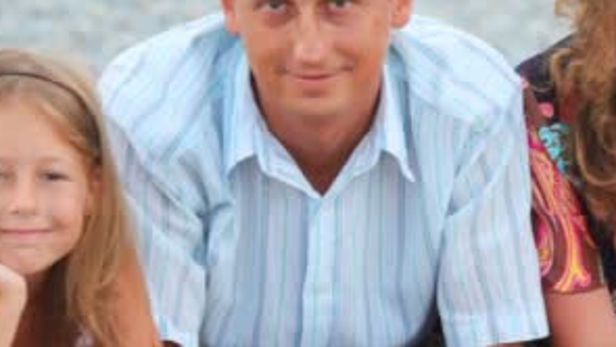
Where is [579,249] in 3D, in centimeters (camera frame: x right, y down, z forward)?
(68, 19, 792)

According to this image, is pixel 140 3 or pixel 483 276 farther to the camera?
pixel 140 3

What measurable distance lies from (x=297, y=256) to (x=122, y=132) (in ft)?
1.99

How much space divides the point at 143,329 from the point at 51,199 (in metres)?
0.49

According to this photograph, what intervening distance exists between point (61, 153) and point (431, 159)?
1147 mm

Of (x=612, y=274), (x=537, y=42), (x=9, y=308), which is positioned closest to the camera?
(x=9, y=308)

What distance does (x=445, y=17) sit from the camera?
67.2ft

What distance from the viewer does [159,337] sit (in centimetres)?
734

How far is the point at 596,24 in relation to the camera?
789 cm

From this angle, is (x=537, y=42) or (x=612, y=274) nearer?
(x=612, y=274)

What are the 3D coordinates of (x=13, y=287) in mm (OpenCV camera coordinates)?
(-613, 237, 6639)

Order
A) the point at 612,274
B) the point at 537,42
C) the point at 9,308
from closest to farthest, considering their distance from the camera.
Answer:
the point at 9,308 < the point at 612,274 < the point at 537,42

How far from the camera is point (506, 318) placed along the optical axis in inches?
301

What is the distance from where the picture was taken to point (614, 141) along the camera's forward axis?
7888mm

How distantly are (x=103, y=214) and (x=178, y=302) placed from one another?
1.61 feet

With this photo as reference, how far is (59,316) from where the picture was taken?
24.1 ft

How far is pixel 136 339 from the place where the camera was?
7.16m

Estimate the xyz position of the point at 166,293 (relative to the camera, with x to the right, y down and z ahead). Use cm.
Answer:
(-33, 28, 737)

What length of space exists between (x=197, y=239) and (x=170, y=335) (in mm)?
272

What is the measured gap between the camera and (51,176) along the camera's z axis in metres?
6.88

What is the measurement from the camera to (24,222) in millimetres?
6795

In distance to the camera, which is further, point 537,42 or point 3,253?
point 537,42

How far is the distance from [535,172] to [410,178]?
1.72 ft
